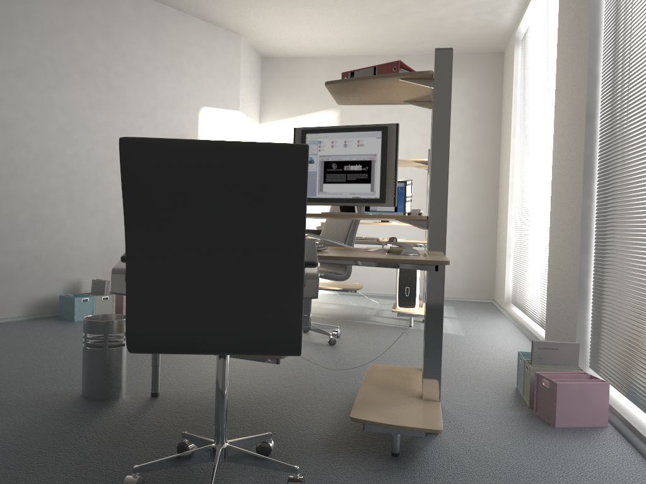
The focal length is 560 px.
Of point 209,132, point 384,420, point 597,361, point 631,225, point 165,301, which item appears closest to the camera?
point 165,301

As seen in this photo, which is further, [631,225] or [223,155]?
[631,225]

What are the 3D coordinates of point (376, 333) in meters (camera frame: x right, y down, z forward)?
(0.43, 0.73, 4.44)

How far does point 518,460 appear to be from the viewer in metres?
2.04

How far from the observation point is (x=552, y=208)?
389 cm

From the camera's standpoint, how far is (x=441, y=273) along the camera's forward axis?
2262mm

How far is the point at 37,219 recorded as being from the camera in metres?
4.64

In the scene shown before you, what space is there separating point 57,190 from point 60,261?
610mm

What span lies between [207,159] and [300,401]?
1559 millimetres

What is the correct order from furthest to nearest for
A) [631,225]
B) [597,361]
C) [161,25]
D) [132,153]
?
[161,25]
[597,361]
[631,225]
[132,153]

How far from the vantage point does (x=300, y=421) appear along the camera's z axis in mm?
2374

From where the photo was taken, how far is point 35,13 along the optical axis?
4.55 meters

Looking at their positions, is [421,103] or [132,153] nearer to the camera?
[132,153]

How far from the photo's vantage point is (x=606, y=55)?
120 inches

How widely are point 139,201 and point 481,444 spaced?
1.59 meters

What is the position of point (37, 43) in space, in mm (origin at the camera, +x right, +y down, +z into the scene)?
(-2336, -1624, 4579)

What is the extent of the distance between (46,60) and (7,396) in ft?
10.3

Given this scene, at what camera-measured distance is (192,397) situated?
2.66 m

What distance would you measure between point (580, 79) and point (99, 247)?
4.11 meters

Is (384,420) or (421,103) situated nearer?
(384,420)

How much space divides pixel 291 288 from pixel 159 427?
1102 mm

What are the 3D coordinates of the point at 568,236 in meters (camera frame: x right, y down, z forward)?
(1.51, -0.04, 3.44)

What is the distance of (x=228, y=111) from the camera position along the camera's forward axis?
6.28 meters
